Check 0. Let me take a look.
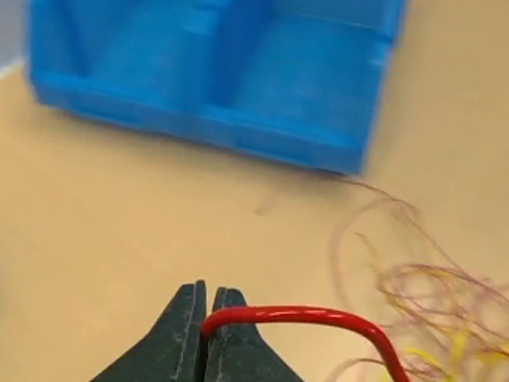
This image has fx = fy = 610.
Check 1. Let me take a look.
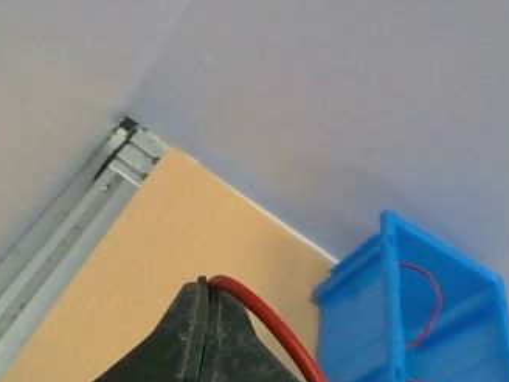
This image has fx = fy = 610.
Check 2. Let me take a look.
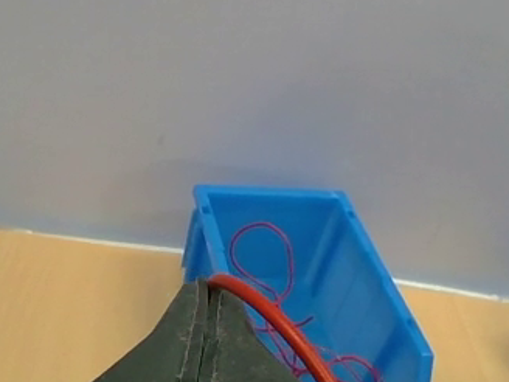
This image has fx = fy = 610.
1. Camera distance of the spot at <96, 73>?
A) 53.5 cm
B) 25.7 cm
A
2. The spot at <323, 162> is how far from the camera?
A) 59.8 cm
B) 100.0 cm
A
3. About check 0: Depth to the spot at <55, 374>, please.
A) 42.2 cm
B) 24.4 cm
A
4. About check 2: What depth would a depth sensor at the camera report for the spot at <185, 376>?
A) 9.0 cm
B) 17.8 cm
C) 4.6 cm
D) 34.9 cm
A
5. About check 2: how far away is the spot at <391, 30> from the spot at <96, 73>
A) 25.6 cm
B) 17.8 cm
A
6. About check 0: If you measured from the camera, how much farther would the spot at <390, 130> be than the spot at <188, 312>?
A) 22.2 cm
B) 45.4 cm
B
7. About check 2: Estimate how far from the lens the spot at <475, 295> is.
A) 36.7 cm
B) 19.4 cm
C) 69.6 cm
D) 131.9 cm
C
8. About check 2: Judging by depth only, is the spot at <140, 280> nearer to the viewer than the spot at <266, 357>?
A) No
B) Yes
A
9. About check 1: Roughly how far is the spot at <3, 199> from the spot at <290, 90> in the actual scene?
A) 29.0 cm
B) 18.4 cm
A
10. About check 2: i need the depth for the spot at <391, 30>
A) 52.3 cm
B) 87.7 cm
A
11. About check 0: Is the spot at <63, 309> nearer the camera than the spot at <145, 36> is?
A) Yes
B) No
A
